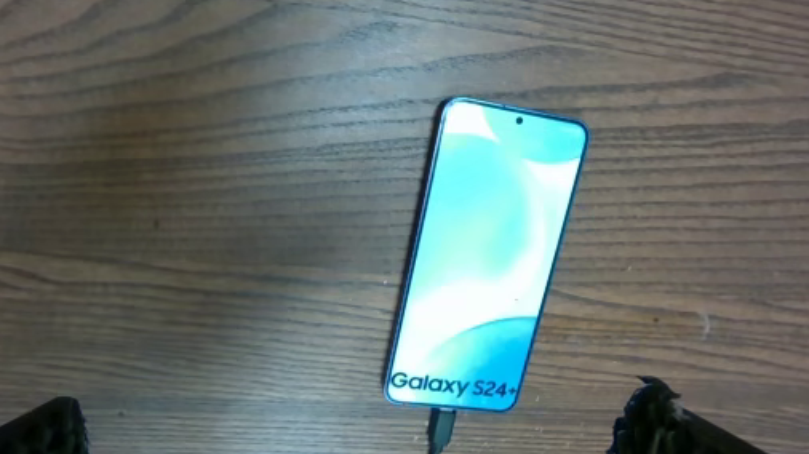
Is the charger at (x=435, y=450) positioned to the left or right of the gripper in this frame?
right
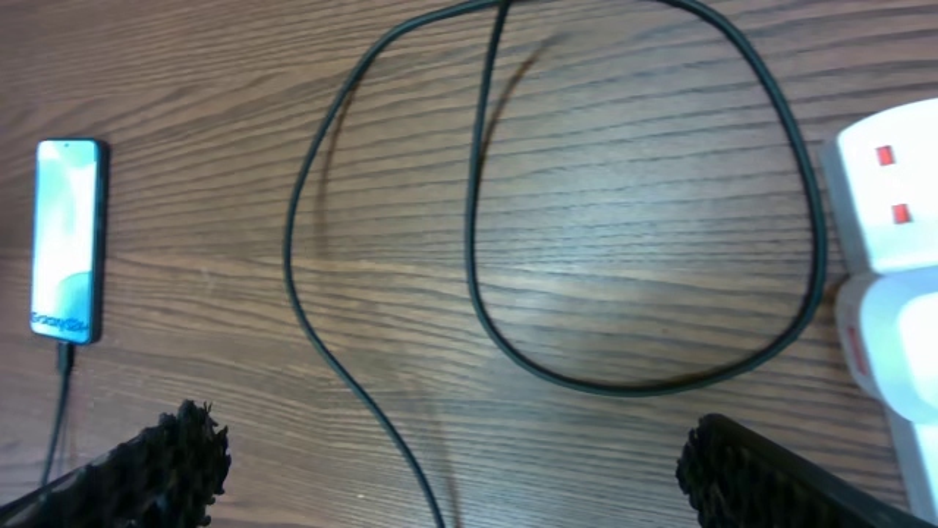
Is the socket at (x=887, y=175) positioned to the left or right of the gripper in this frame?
right
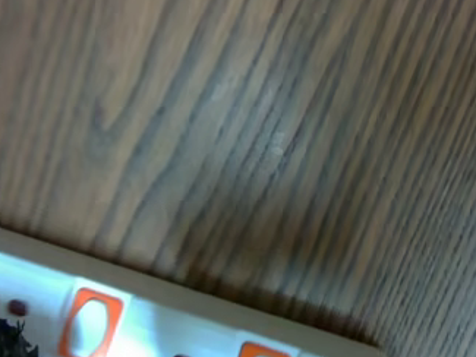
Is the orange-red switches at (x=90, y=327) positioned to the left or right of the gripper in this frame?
left
